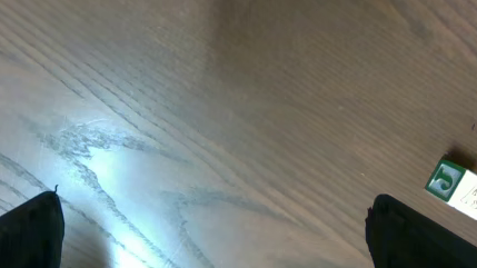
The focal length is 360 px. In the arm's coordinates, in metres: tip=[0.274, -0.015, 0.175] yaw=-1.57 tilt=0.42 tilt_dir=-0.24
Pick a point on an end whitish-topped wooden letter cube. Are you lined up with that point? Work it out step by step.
End whitish-topped wooden letter cube: at (466, 191)
Spot straight below the gripper: (189, 116)
Gap right in the picture ≈ 0.207 m
Gap up in the picture ≈ -0.053 m
Picture right, in the arm's axes = (cos(yaw), sin(yaw)) = (cos(-1.57), sin(-1.57)) = (0.001, -1.000)
Picture up, in the arm's axes = (-sin(yaw), cos(yaw)) = (1.000, 0.001)
Move = gap right × picture right + gap up × picture up = 0.207 × (0.001, -1.000) + (-0.053) × (1.000, 0.001) = (-0.053, -0.207) m
New position = tip + move = (0.274, -0.015) + (-0.053, -0.207) = (0.221, -0.222) m
Length of the move = √((-0.053)² + (-0.207)²) = 0.214 m
Lined up (within 0.02 m)? 0.214 ≥ 0.02, so no
